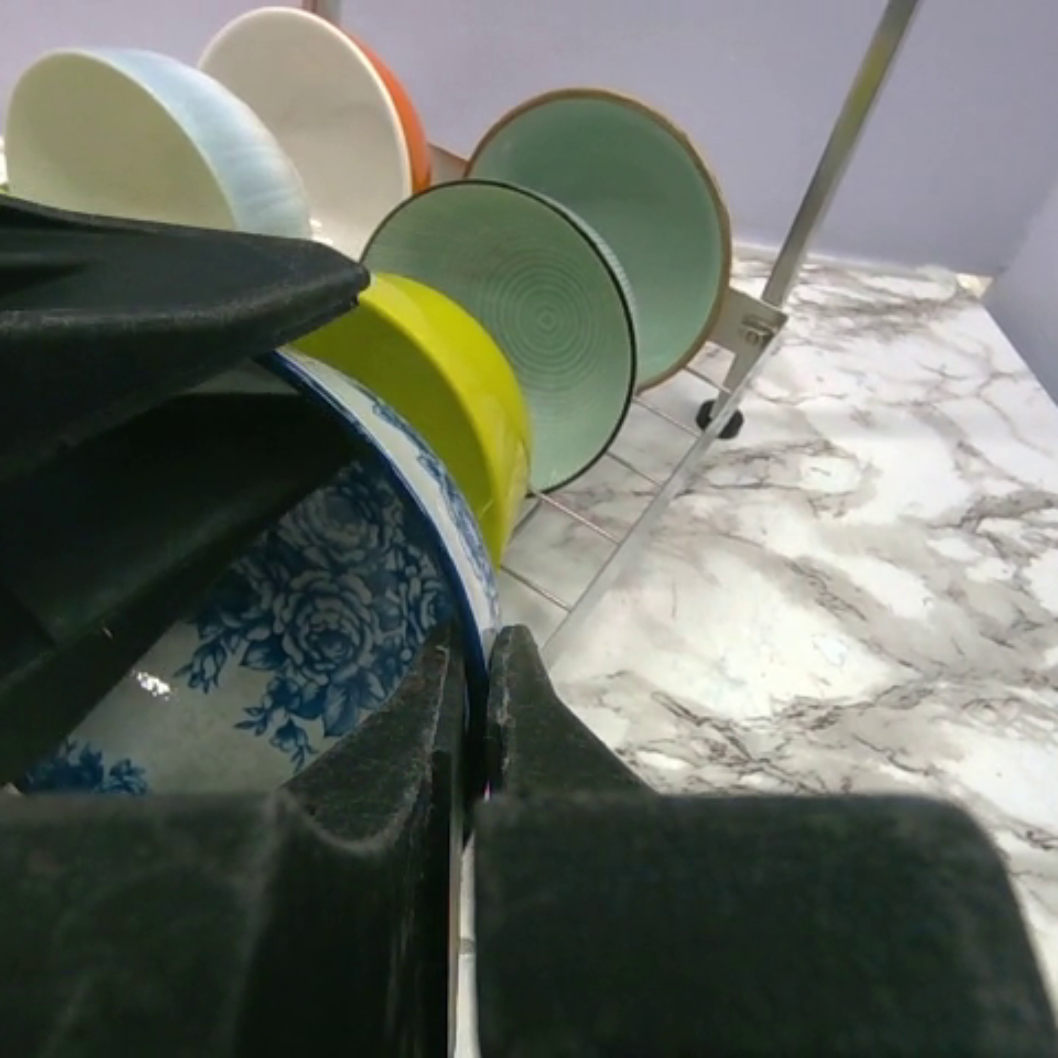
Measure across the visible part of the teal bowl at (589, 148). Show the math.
True size ≈ 10.4 cm
Edges: (532, 100), (712, 325)
Size in pixels = √((712 − 532)² + (325 − 100)²) = 288 px
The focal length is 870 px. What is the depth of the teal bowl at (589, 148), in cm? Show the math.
Distance from the camera = focal length × true size / size in pixels = 870 × 10.4 / 288 = 31.4 cm
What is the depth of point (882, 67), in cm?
31.3
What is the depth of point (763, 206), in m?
0.585
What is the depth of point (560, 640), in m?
0.332
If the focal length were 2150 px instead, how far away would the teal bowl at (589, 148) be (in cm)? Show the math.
Distance from the camera = focal length × true size / size in pixels = 2150 × 10.4 / 288 = 77.6 cm
